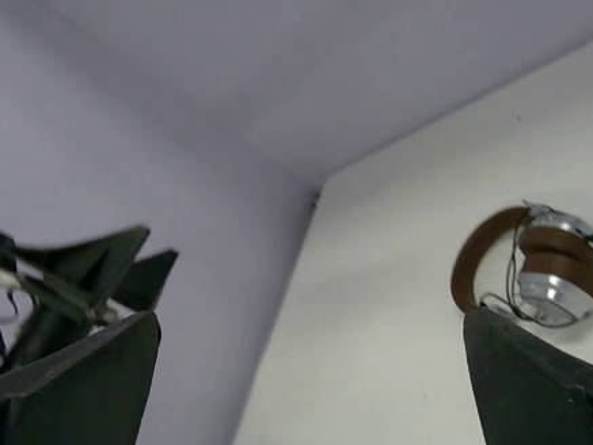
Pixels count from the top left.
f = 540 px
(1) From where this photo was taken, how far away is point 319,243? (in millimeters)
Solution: 1057 millimeters.
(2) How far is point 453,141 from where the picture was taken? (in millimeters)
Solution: 866 millimeters.
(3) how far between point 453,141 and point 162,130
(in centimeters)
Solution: 57.1 centimeters.
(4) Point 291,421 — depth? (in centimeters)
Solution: 82.0 centimeters.
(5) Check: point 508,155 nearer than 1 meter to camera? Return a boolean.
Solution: True
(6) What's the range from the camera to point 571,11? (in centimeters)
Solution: 70.9 centimeters.
